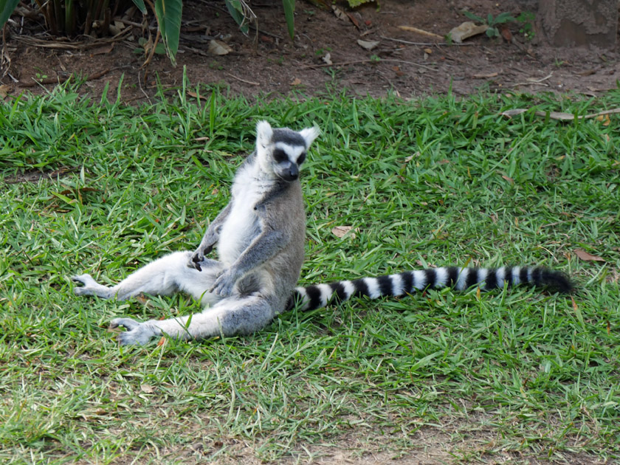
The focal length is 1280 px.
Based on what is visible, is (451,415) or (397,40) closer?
(451,415)

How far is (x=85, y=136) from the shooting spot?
34.2 feet

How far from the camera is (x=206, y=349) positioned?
22.1ft

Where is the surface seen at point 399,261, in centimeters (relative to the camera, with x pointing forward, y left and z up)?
(883, -62, -20)

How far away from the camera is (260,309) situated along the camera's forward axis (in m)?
7.12

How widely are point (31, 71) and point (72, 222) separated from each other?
3098 mm

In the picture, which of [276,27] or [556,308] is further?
[276,27]

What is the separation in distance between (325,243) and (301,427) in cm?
324

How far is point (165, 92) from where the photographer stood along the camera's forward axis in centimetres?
1147

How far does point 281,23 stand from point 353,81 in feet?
4.82

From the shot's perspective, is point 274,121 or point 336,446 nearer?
point 336,446

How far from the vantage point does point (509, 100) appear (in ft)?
39.8

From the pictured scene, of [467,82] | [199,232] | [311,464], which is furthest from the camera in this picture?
[467,82]

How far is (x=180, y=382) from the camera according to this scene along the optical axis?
248 inches

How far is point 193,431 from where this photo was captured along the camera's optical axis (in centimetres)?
575

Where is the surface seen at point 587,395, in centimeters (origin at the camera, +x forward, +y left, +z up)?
(665, -145, -85)

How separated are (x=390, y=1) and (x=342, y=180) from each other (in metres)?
4.99

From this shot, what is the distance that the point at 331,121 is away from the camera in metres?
11.2

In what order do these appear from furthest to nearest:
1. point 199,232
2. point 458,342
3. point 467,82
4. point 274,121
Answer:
point 467,82 > point 274,121 > point 199,232 > point 458,342

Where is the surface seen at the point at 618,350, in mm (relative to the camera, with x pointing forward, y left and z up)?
(7289, -1756, -671)

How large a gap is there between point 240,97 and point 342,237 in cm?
270

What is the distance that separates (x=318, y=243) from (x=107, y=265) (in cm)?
171

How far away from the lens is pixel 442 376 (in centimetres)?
689
